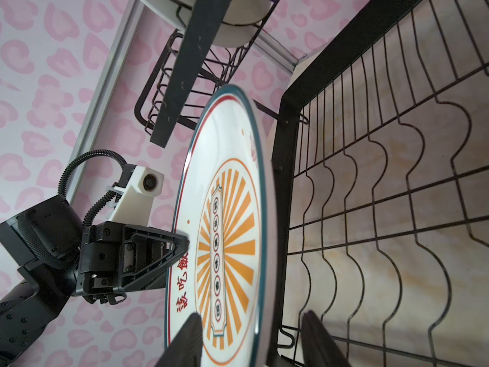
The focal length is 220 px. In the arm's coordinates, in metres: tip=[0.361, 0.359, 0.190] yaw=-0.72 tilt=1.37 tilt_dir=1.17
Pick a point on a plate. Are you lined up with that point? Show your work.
Plate: pixel (221, 280)
Spot straight below the gripper: (449, 363)
Error right in the image ≈ -0.042 m
Error up in the image ≈ 0.034 m
Image right, in the arm's axes = (cos(yaw), sin(yaw)) = (cos(-0.72), sin(-0.72)) = (0.752, -0.659)
Image up, in the arm's axes = (-sin(yaw), cos(yaw)) = (0.659, 0.752)
Move = error right × image right + error up × image up = -0.042 × (0.752, -0.659) + 0.034 × (0.659, 0.752) = (-0.009, 0.053) m
Target = tip + move = (0.361, 0.359) + (-0.009, 0.053) = (0.352, 0.412) m
Length of the move = √((-0.009)² + 0.053²) = 0.054 m
Lined up (within 0.02 m)? 0.054 ≥ 0.02, so no
